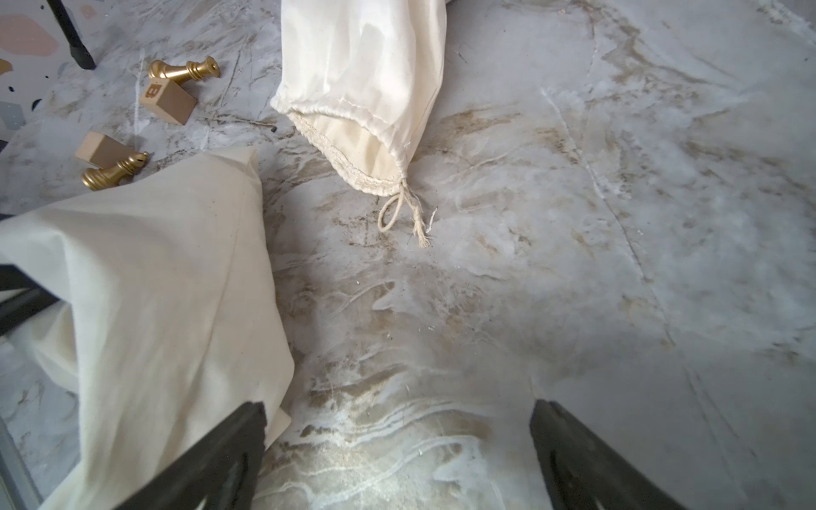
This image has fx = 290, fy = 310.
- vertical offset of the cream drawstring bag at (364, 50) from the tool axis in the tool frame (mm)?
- 115mm up.
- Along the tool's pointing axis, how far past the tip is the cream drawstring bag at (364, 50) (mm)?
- Approx. 157mm.
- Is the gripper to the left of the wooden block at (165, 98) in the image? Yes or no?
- No.
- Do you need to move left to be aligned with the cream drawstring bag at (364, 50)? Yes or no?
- Yes.
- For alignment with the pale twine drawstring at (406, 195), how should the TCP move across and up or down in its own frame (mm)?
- 2mm to the right, then 32mm up.
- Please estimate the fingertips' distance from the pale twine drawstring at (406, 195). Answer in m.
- Approx. 0.138m.
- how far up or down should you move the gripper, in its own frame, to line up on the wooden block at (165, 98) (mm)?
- 90mm up.
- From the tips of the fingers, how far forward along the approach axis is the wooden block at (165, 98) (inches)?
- Approx. 10.0in.
